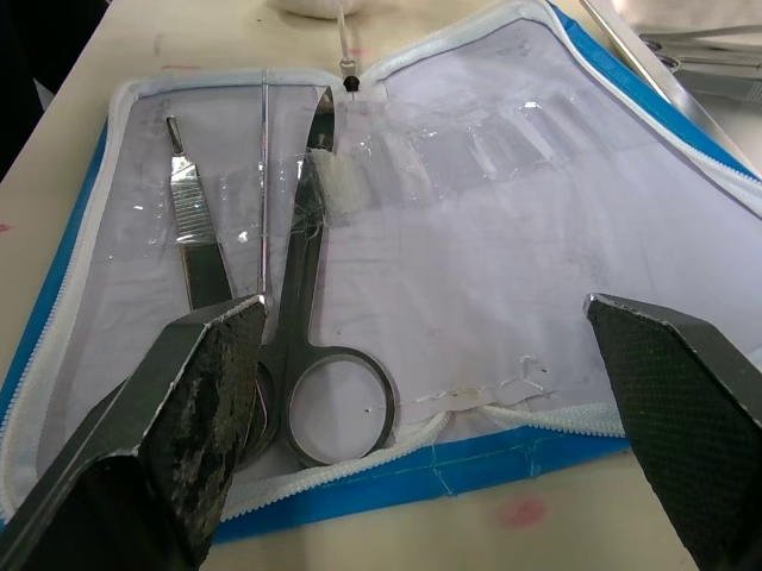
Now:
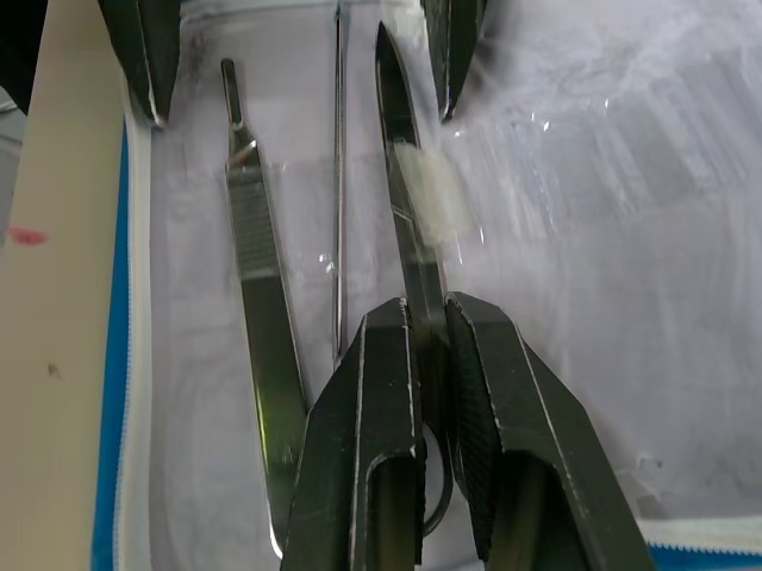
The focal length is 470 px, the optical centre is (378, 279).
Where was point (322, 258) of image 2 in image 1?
[246, 230]
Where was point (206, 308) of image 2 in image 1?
[140, 267]
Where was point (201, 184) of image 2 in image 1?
[150, 189]
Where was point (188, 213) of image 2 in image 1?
[136, 207]
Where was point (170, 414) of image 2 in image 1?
[93, 342]
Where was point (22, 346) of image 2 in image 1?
out of view
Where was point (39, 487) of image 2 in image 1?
out of view
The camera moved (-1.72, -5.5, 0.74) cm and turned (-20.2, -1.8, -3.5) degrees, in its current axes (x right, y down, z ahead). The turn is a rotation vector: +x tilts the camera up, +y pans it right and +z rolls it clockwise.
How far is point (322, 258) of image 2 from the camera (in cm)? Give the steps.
Match in image 1: (246, 230)
Lens distortion: small
Without the rotation = (246, 230) rotated by (20.2, 1.8, 3.5) degrees = (257, 41)
Disparity in y = 41 − 258 = -217 px
Pixels from centre = 41 − 279 = -238 px
Depth = (focal length × move down − pixels from centre × move ahead) / disparity = (470 × (-5.5) − (-238) × 0.74) / (-217) = (-2585 − (-176.12)) / (-217) = -2408.88 / (-217) = 11.1 cm
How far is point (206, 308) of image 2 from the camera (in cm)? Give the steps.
Match in image 1: (140, 267)
Lens distortion: small
Without the rotation = (140, 267) rotated by (20.2, 1.8, 3.5) degrees = (147, 78)
Disparity in y = 78 − 308 = -230 px
Pixels from centre = 78 − 279 = -201 px
Depth = (focal length × move down − pixels from centre × move ahead) / disparity = (470 × (-5.5) − (-201) × 0.74) / (-230) = (-2585 − (-148.74)) / (-230) = -2436.26 / (-230) = 10.6 cm
